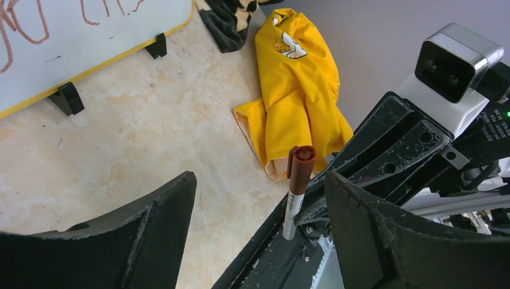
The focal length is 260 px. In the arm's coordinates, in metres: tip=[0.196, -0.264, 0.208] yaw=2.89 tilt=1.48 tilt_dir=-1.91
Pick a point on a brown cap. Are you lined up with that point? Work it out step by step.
Brown cap: at (302, 153)
Going straight down, the gripper lands at: (259, 178)
Offset right in the picture ≈ 0.002 m
Offset up in the picture ≈ 0.005 m
Picture right, in the arm's axes = (cos(yaw), sin(yaw)) = (cos(2.89), sin(2.89)) = (-0.969, 0.249)
Picture up, in the arm's axes = (-sin(yaw), cos(yaw)) = (-0.249, -0.969)
Move = offset right × picture right + offset up × picture up = 0.002 × (-0.969, 0.249) + 0.005 × (-0.249, -0.969) = (-0.003, -0.004) m
Goal = tip + move = (0.196, -0.264) + (-0.003, -0.004) = (0.193, -0.268) m
Length of the move = √((-0.003)² + (-0.004)²) = 0.005 m
Lined up (within 0.02 m)? 0.005 < 0.02, so yes
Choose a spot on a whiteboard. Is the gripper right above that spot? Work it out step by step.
Whiteboard: at (66, 36)
Going straight down, the gripper lands at: (259, 178)
Offset right in the picture ≈ -0.122 m
Offset up in the picture ≈ 0.143 m
Picture right, in the arm's axes = (cos(yaw), sin(yaw)) = (cos(2.89), sin(2.89)) = (-0.969, 0.249)
Picture up, in the arm's axes = (-sin(yaw), cos(yaw)) = (-0.249, -0.969)
Move = offset right × picture right + offset up × picture up = -0.122 × (-0.969, 0.249) + 0.143 × (-0.249, -0.969) = (0.083, -0.169) m
Goal = tip + move = (0.196, -0.264) + (0.083, -0.169) = (0.279, -0.433) m
Length of the move = √(0.083² + (-0.169)²) = 0.188 m
Lined up (within 0.02 m)? 0.188 ≥ 0.02, so no
